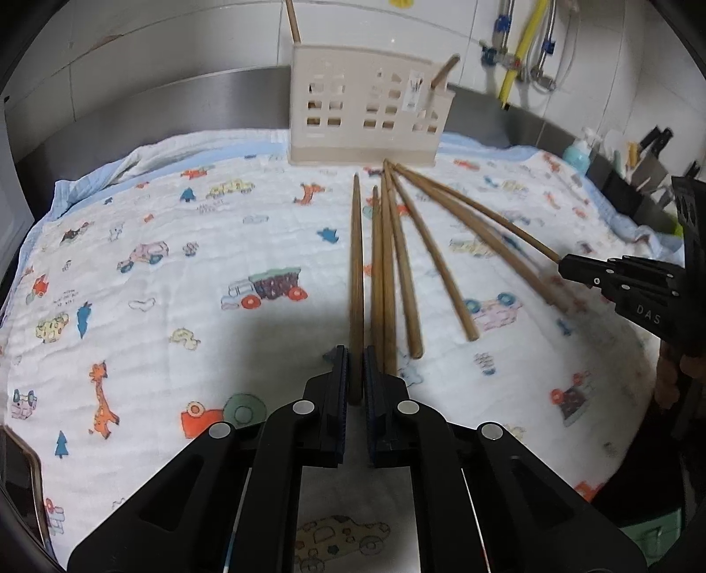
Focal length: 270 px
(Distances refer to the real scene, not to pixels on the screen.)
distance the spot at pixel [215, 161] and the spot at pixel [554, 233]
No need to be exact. 0.43 meters
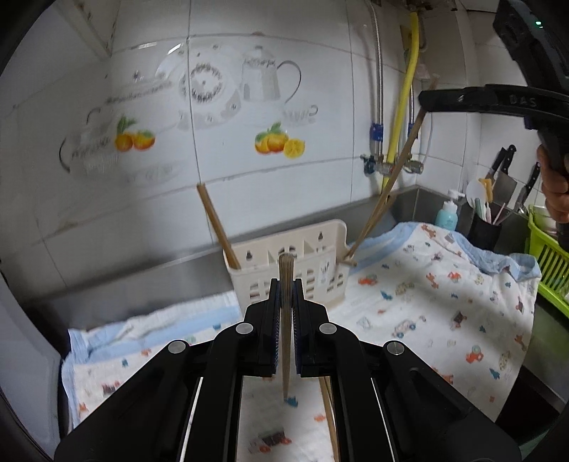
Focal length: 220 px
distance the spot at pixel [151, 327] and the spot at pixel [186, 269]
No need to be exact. 0.13 meters
